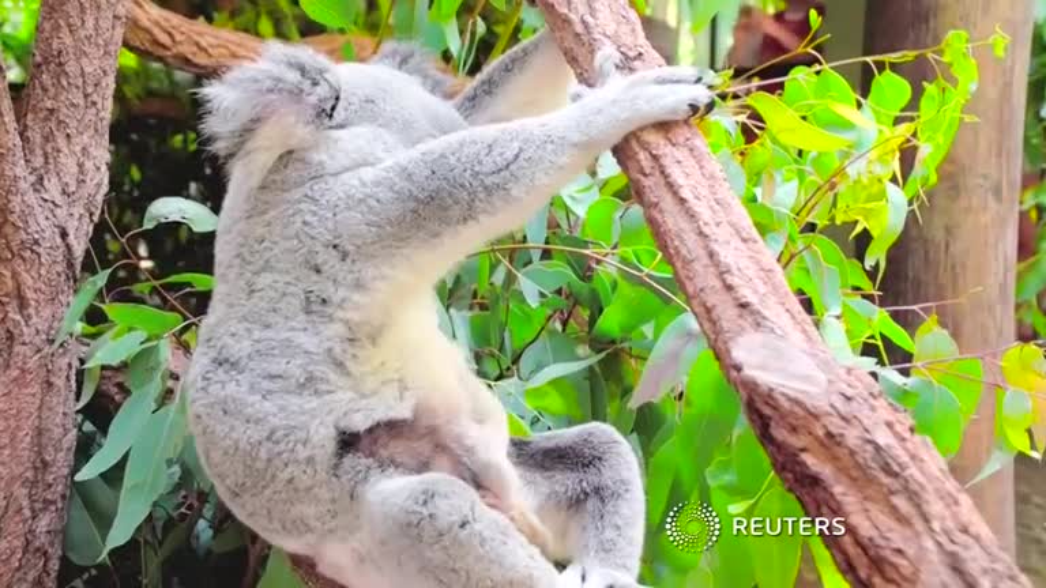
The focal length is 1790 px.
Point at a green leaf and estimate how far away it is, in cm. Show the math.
Location: (147, 470)
Endpoints: (111, 549), (183, 396)
Size in pixels = sqrt((183 - 111)^2 + (549 - 396)^2) = 169 px
True size ≈ 14.0 cm
Depth = focal length * true size / size in pixels = 1790 * 14.0 / 169 = 148.3 cm
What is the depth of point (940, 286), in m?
1.819
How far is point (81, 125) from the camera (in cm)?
153.5
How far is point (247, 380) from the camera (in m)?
1.227
